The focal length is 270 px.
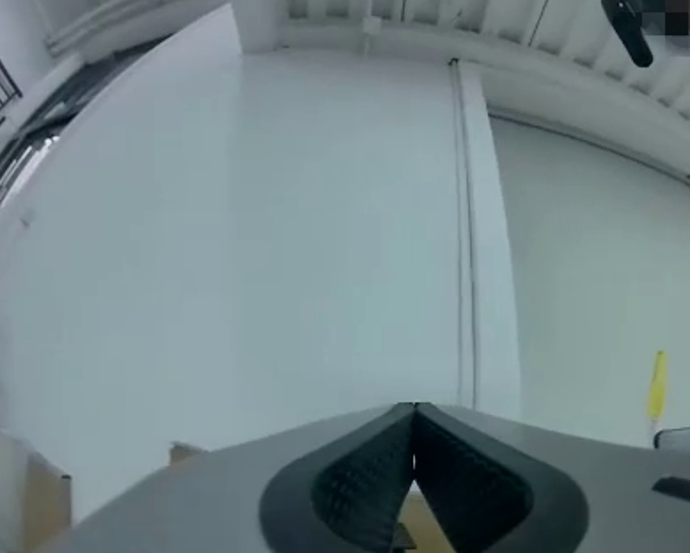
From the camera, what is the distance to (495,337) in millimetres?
515

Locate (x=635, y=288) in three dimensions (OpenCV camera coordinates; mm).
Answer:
(1174, 57, 697)

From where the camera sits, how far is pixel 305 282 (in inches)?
25.81

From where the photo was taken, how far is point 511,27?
3.142 ft

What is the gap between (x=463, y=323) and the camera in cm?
57.0

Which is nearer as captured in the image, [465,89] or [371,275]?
[371,275]

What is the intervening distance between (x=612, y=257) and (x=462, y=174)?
77.5 centimetres

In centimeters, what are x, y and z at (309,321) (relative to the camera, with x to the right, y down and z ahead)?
(-8.1, 10.2, 61.6)

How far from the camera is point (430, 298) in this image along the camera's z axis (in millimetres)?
610

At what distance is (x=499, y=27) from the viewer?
3.211ft

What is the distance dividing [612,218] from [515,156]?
56.7 cm

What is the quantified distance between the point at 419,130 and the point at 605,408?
1.174 m

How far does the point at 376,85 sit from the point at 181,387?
123.9cm

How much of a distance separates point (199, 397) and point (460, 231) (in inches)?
30.02

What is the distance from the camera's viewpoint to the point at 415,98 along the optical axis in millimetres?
951

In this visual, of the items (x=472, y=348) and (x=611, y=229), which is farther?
(x=611, y=229)

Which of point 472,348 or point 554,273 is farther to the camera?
point 554,273

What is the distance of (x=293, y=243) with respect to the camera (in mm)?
703

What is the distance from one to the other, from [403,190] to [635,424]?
3.757ft

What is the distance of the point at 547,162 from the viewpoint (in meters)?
0.983

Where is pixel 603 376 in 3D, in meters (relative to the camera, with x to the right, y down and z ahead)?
(0.835, 0.353, 0.598)
